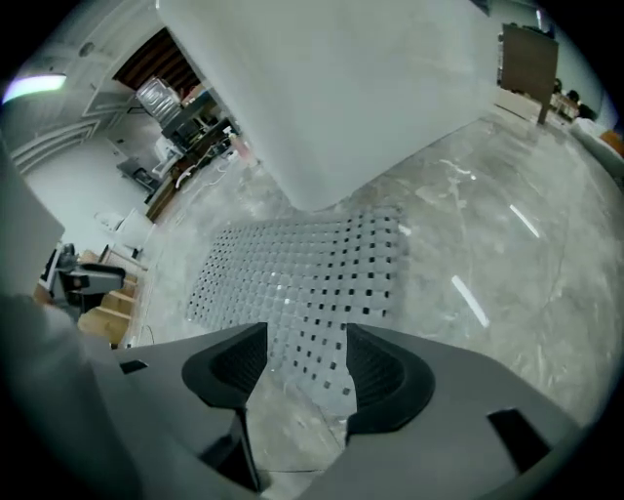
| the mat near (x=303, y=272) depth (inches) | 12 |
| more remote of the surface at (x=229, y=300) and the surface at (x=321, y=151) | surface at (x=229, y=300) |
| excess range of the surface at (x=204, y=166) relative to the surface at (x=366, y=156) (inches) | 58 |
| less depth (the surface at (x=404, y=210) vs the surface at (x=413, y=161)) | surface at (x=404, y=210) |
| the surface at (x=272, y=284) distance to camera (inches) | 13 |
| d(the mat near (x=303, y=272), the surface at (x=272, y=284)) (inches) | 3 |
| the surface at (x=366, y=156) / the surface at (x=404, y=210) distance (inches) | 6 |
